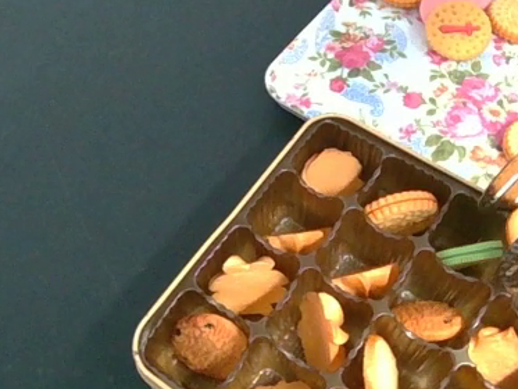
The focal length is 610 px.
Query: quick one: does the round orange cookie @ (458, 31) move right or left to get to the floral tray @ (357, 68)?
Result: left
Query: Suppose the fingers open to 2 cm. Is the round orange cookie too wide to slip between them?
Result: yes
